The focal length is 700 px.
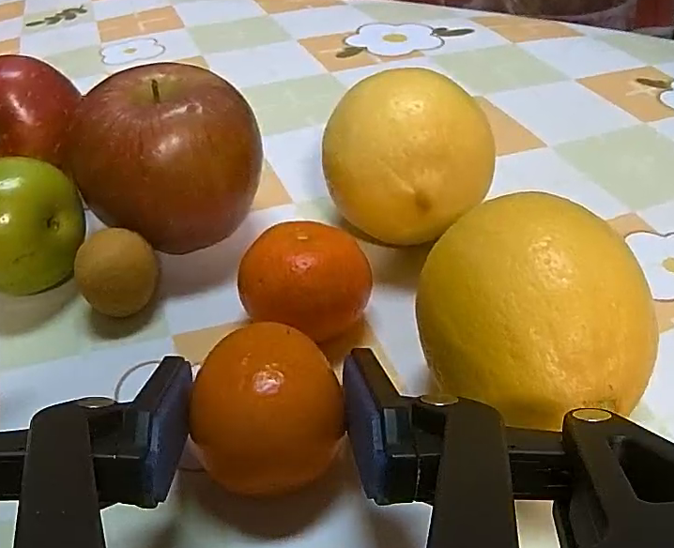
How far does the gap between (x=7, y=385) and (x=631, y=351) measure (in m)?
0.17

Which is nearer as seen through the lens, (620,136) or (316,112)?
(620,136)

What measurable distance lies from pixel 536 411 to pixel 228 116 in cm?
13.0

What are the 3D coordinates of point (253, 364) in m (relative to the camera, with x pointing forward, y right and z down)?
(0.135, -0.016, 0.018)

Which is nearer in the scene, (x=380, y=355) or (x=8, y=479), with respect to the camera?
(x=8, y=479)

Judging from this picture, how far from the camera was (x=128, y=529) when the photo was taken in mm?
155

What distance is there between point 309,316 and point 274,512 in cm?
5.4

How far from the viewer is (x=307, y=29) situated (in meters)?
0.40

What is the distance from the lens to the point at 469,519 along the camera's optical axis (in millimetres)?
72

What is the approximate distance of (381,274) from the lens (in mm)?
223

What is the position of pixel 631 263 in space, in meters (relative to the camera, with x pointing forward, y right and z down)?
(0.145, 0.065, -0.001)

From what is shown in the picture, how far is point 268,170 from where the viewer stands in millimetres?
278

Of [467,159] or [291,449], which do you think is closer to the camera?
[291,449]

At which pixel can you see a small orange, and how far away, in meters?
(268, 410), 0.130 meters

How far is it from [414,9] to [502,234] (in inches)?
12.82

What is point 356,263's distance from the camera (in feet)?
0.63

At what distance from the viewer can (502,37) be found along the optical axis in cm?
38.5

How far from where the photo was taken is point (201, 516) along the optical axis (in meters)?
0.16

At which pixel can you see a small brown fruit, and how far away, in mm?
(117,271), 201 mm
